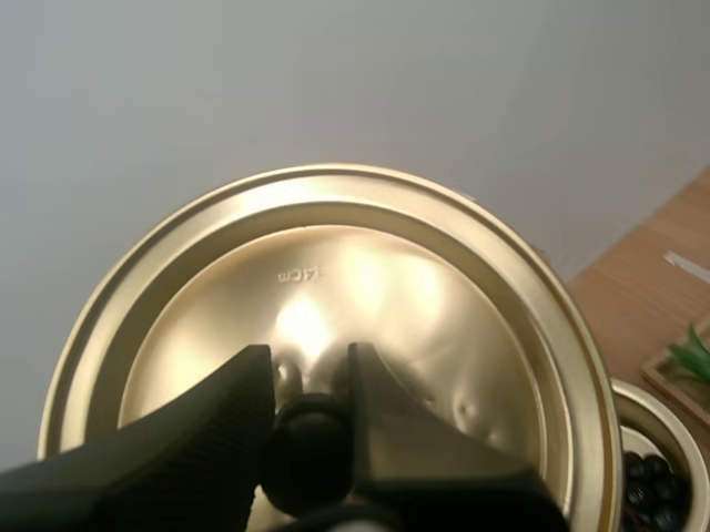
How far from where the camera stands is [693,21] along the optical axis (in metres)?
0.421

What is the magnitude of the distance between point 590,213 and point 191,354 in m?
0.499

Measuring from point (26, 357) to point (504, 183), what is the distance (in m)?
0.456

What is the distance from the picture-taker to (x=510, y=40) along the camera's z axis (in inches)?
14.32

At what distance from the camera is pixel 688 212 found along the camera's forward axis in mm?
518

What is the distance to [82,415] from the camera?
0.426 feet

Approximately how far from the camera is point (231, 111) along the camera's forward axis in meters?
0.315

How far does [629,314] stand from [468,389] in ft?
1.463

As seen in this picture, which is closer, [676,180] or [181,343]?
[181,343]

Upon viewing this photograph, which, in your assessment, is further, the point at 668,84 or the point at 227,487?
the point at 668,84

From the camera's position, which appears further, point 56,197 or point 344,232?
point 56,197

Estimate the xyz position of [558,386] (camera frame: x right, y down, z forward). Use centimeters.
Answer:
(5.9, 3.7, 12.9)

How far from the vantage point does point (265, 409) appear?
11.5 centimetres

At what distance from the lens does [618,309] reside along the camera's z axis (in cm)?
50.0

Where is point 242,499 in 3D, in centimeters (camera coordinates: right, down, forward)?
(-2.8, 5.5, 10.0)

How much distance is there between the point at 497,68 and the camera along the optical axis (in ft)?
1.221

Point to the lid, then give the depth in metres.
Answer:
(366,267), 0.142 metres

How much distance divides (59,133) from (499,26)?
1.116 ft
